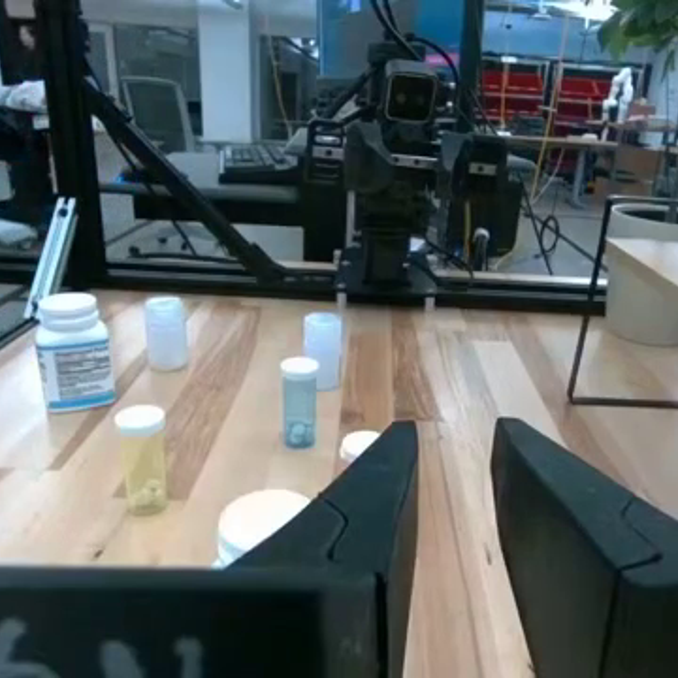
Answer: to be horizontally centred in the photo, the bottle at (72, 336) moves right.
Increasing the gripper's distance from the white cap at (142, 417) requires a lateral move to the right.
